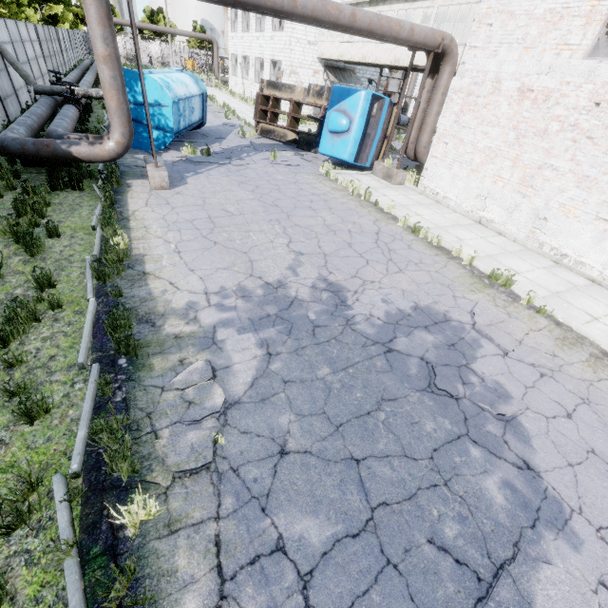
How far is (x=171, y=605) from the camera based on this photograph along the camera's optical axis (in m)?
2.58

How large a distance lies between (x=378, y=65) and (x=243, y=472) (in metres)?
25.4

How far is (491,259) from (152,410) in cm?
932

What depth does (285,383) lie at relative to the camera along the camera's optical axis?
4.53 m

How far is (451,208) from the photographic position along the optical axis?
1211 centimetres

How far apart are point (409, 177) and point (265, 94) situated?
9734 mm

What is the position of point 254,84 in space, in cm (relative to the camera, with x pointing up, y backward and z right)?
(2322, -3209, -527)

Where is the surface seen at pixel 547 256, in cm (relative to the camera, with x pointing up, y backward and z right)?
(146, -945, 758)

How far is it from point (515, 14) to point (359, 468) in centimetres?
1346

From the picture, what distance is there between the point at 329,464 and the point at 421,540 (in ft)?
3.86

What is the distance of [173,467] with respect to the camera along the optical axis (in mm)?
3350

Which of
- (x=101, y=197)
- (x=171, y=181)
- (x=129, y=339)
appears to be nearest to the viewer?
(x=129, y=339)

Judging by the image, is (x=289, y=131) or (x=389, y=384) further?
(x=289, y=131)

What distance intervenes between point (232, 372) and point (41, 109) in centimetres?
1391

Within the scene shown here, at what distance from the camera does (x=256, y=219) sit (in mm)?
8992

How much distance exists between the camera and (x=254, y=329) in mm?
5348

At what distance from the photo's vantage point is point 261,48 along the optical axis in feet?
94.9

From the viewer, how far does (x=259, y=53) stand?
29.5m

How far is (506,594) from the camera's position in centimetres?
289

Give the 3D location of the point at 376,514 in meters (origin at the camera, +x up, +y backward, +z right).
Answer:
(-2.30, -3.32, 0.79)

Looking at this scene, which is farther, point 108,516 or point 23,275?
point 23,275

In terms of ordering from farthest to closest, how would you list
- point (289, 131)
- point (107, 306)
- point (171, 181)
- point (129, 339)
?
point (289, 131) → point (171, 181) → point (107, 306) → point (129, 339)

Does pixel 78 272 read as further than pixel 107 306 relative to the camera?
Yes
